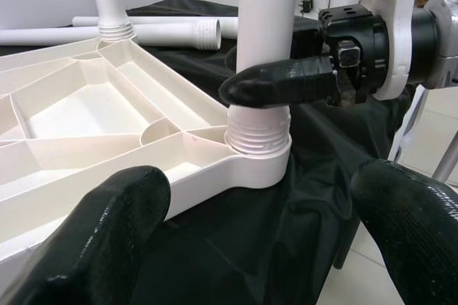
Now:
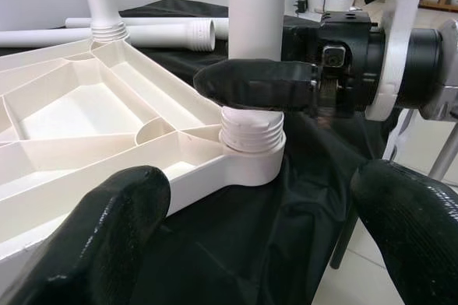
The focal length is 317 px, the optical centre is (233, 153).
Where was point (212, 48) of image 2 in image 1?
[218, 47]
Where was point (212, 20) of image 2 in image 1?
[218, 19]
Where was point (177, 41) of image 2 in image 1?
[183, 40]
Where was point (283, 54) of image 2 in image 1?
[291, 54]
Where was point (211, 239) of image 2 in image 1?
[218, 236]
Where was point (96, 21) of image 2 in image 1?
[104, 20]
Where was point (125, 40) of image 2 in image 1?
[132, 39]
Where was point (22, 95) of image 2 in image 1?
[30, 93]
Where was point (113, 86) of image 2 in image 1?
[119, 85]
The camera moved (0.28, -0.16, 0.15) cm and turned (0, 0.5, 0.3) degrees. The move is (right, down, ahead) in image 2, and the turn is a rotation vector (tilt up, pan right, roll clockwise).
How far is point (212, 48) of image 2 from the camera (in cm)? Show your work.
Same point in image 1: (218, 47)
Lens distortion: small
Corrected for the turn = (218, 47) rotated by (0, -0.5, -0.3) degrees = (215, 47)
Parallax in x = 215 - 212 = 3 px, too small to triangulate
Depth: about 44.1 cm
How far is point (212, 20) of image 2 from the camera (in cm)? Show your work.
Same point in image 1: (218, 19)
Lens distortion: small
Corrected for the turn = (218, 19) rotated by (0, -0.5, -0.3) degrees = (215, 19)
Parallax in x = 215 - 212 = 3 px, too small to triangulate
Depth: about 43.9 cm
